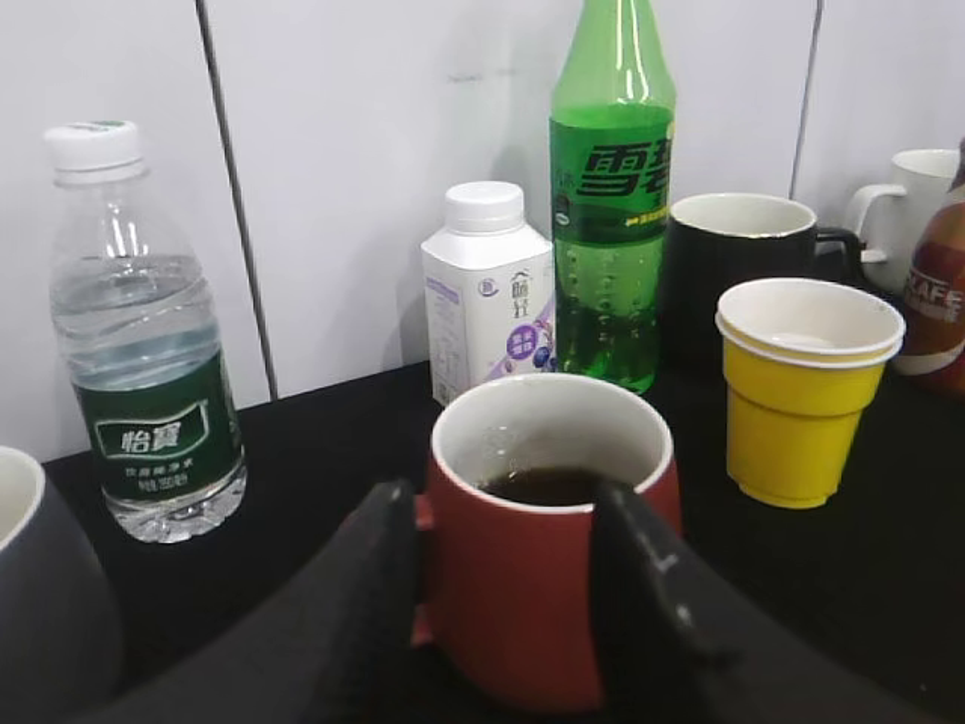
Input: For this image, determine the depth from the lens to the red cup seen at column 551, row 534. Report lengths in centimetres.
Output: 21.4 centimetres.
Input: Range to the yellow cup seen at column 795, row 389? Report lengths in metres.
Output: 0.300 metres.
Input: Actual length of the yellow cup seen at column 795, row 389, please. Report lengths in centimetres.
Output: 10.2 centimetres.
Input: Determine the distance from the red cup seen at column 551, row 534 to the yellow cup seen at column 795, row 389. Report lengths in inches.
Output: 5.6 inches.
